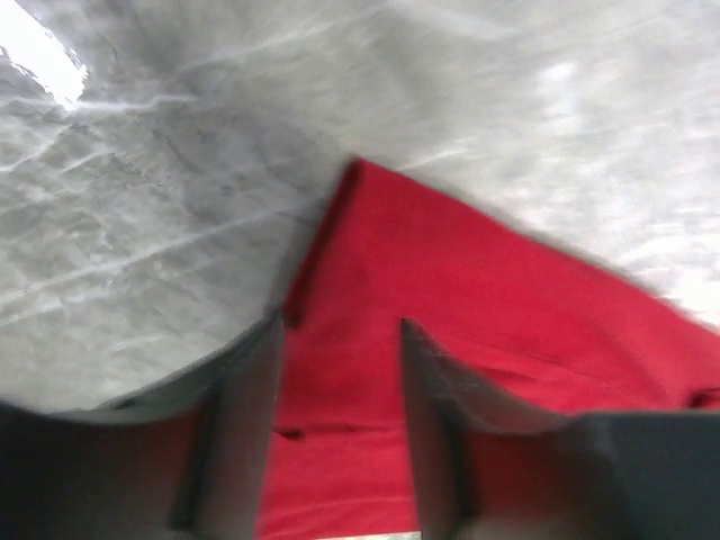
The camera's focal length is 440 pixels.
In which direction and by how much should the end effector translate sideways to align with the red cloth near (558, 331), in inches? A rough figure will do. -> Roughly 5 inches right.
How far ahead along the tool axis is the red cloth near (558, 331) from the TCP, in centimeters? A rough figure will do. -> It's 5 centimeters.
